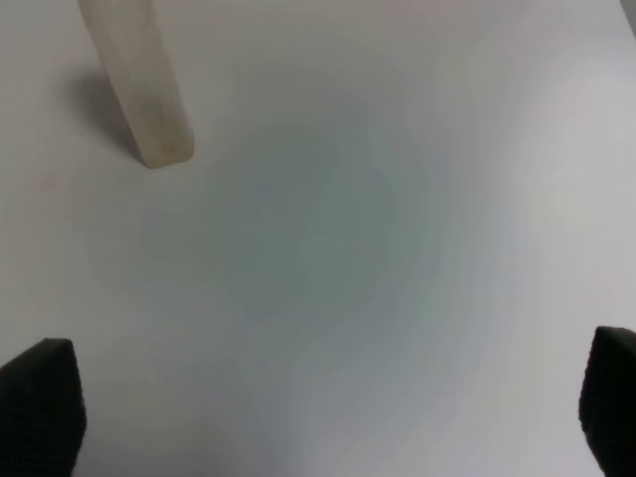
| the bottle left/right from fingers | 11.5cm to the left. |
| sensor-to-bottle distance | 41.4cm. |
